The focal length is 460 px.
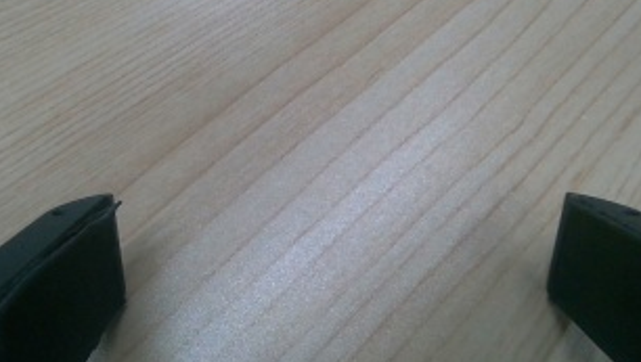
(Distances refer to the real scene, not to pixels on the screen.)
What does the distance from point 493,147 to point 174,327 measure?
87 mm

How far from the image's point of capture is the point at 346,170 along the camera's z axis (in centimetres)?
11.3

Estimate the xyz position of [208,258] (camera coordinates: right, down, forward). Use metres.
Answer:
(-0.025, 0.017, 0.101)

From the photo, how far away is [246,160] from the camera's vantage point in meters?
0.112

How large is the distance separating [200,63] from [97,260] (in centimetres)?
6.8

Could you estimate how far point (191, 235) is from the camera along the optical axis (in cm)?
10.3

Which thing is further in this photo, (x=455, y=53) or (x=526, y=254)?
(x=455, y=53)

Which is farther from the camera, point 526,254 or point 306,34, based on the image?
point 306,34

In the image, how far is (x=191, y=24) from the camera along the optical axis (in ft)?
0.431

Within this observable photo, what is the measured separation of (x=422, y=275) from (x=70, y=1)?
128mm

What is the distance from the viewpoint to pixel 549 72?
130 millimetres

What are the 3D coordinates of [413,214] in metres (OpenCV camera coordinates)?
(0.022, 0.008, 0.108)

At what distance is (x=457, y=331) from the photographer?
0.097 metres

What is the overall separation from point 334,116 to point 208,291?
54mm

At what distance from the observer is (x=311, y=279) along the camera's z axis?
100 mm

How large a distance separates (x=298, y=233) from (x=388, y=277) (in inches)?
0.88

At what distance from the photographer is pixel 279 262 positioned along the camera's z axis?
10.1cm

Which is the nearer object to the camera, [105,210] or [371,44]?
[105,210]

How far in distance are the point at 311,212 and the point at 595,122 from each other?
7.8cm

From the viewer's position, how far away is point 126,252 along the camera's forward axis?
0.100 meters

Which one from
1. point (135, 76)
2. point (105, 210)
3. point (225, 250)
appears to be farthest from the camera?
point (135, 76)

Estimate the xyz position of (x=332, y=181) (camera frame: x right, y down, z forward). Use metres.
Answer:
(0.003, 0.000, 0.111)

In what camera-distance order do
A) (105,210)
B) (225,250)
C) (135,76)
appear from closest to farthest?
1. (105,210)
2. (225,250)
3. (135,76)
